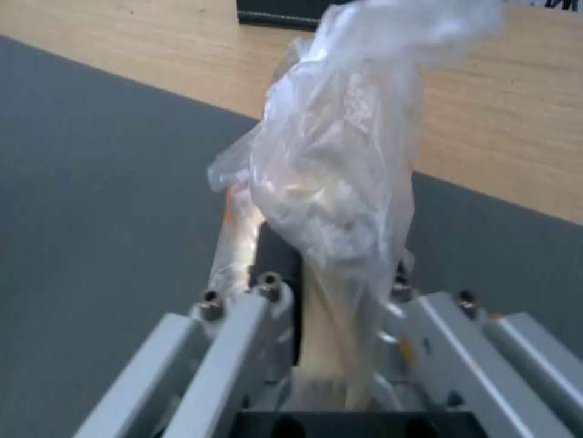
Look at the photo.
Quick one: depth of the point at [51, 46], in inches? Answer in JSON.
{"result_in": 11.9}
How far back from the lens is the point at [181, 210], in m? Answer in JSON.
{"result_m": 0.193}
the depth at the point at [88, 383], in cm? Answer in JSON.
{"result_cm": 14.1}
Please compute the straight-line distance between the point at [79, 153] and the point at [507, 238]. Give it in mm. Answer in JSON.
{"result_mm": 297}
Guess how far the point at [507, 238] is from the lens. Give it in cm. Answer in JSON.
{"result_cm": 17.9}
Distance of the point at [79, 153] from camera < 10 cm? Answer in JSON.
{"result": false}
